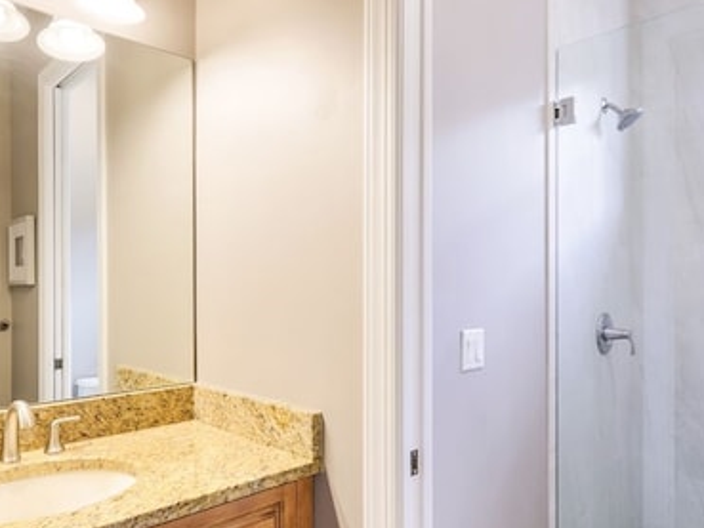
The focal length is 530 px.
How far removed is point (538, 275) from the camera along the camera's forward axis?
5.97ft

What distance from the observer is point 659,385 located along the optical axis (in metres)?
2.27

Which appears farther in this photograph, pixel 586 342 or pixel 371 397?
pixel 586 342

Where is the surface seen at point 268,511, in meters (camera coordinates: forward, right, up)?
(1.13, -0.19, -0.55)

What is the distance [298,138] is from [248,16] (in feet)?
1.38

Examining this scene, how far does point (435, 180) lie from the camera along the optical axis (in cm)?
139

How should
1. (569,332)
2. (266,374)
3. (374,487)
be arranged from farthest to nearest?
1. (569,332)
2. (266,374)
3. (374,487)

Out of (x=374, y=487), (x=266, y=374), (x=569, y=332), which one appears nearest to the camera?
(x=374, y=487)

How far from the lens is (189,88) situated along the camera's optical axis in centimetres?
163

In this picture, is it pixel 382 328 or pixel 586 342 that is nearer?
pixel 382 328

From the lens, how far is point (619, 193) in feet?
7.35

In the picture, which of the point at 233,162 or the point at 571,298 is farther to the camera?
the point at 571,298

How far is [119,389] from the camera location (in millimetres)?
1442

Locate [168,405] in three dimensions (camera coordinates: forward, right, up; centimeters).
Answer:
(149, -54, -41)

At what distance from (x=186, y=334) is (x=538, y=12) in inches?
60.9

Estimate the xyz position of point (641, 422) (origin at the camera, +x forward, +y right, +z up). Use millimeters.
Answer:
(2276, 1147, -646)

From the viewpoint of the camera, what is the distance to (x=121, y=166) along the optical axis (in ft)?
5.18

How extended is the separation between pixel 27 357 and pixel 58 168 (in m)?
0.52

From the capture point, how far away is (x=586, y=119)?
2.08 metres

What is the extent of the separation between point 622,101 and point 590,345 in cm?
93

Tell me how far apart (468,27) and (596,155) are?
87 centimetres

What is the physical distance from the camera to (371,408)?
116cm

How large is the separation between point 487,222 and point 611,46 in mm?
1055
